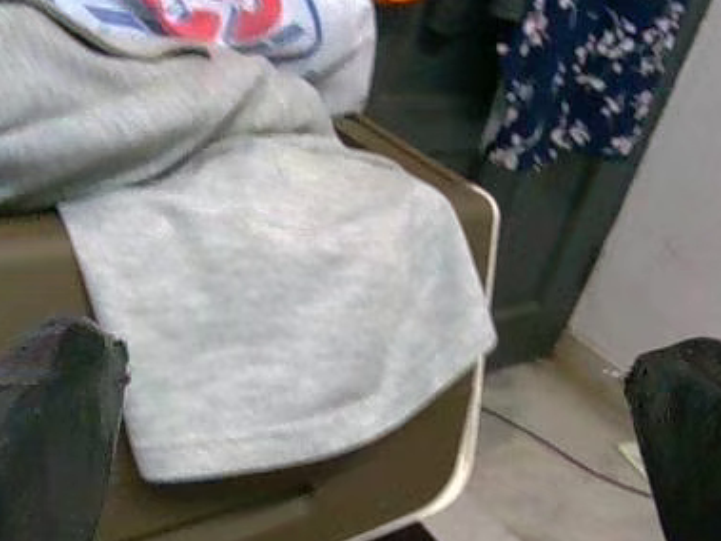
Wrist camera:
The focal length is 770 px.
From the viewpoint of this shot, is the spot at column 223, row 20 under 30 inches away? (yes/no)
Yes.
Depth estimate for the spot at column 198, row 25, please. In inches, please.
16.1
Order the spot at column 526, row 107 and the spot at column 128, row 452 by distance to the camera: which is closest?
spot at column 128, row 452
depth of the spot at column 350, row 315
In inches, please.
13.7
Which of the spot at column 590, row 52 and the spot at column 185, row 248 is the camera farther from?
spot at column 590, row 52
